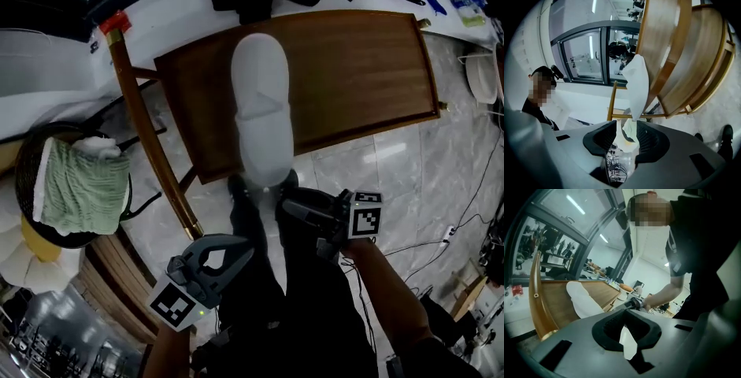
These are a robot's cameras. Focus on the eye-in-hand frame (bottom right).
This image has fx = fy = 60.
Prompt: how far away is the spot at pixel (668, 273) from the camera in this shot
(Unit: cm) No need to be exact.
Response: It's about 378 cm away.

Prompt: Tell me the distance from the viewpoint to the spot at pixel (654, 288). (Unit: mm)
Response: It's roughly 3997 mm from the lens.

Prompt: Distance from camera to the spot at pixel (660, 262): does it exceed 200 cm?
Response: Yes.

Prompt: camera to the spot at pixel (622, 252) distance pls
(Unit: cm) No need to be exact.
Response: About 226 cm from the camera.

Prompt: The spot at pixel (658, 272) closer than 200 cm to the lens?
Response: No.

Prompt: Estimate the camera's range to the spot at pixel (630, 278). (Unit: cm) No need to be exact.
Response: I'd estimate 409 cm.

